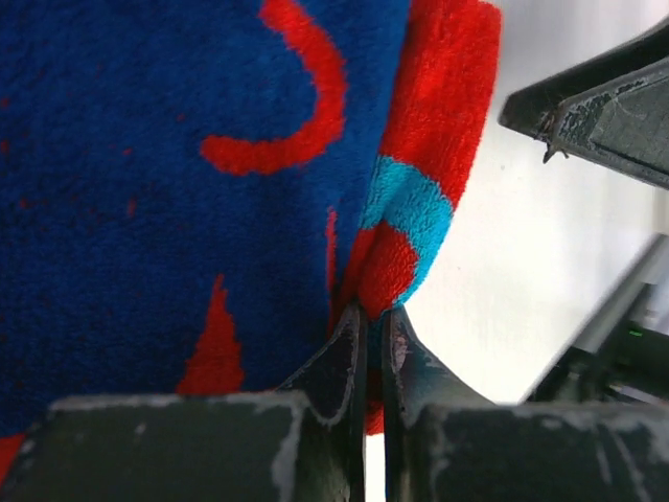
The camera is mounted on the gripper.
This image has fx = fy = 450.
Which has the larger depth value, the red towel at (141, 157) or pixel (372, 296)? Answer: Pixel (372, 296) is the more distant one.
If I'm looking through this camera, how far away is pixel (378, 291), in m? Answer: It's 0.129 m away.
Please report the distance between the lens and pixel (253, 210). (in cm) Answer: Roughly 11.7 cm.
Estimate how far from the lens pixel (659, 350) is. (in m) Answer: Around 0.391 m.
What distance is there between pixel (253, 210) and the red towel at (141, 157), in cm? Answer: They're about 2.8 cm apart.
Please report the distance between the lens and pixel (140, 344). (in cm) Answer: About 10.9 cm from the camera.
